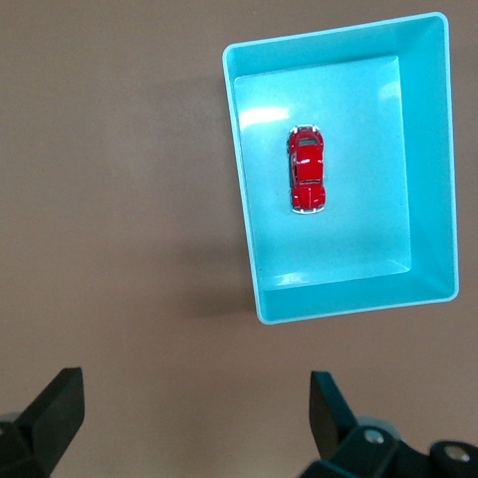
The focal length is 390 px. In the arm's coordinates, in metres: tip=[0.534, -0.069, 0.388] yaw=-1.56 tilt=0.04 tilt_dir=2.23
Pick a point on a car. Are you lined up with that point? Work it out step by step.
Car: pixel (306, 186)
Spot straight below the gripper: (223, 244)
Gap right in the picture ≈ 0.108 m
Gap up in the picture ≈ 0.080 m
Picture right, in the arm's axes = (cos(yaw), sin(yaw)) = (cos(-1.56), sin(-1.56)) = (0.011, -1.000)
Picture up, in the arm's axes = (-sin(yaw), cos(yaw)) = (1.000, 0.011)
Move = gap right × picture right + gap up × picture up = 0.108 × (0.011, -1.000) + 0.080 × (1.000, 0.011) = (0.081, -0.107) m
Target = tip + move = (0.534, -0.069) + (0.081, -0.107) = (0.615, -0.176) m
Distance to move = √(0.081² + (-0.107)²) = 0.134 m
Lined up (within 0.02 m)? 0.134 ≥ 0.02, so no
